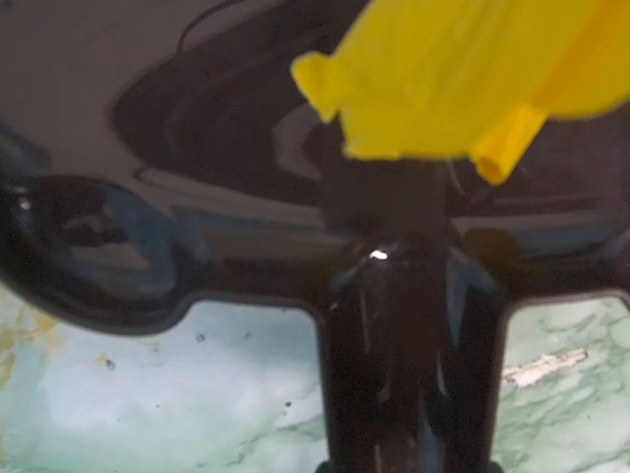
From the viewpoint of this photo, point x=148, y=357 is 12 cm away.
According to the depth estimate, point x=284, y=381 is 12 cm from the camera.
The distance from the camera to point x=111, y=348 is 12 cm.
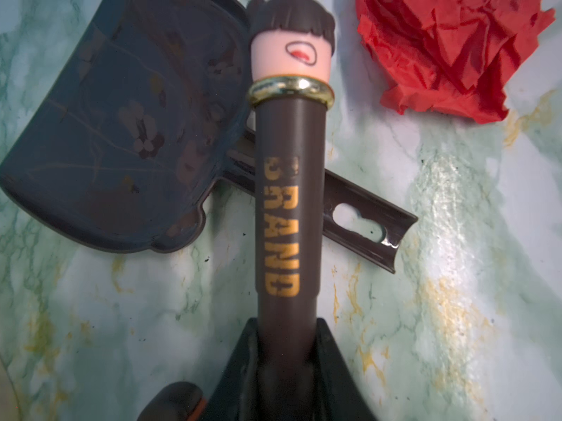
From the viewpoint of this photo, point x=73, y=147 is 15 cm away.
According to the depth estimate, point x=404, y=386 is 13 cm from the camera.
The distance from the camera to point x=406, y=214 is 12 cm.
